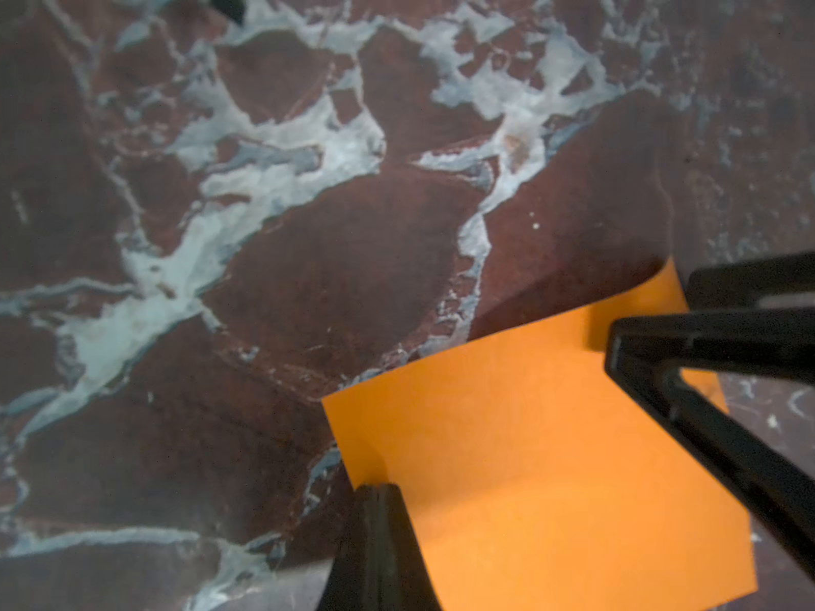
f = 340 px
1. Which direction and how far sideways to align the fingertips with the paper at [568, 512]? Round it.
The side offset from the fingertips to the paper at [568, 512] works out to 2 in to the right.
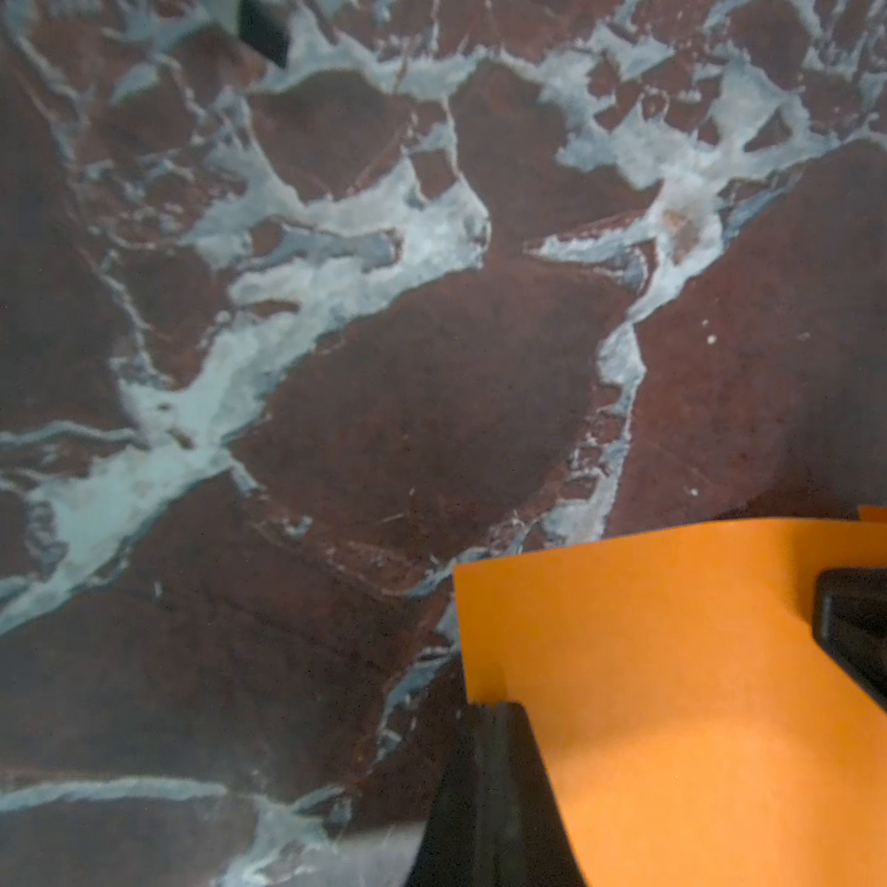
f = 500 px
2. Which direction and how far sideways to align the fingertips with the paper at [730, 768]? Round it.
The side offset from the fingertips to the paper at [730, 768] works out to 2 in to the right.
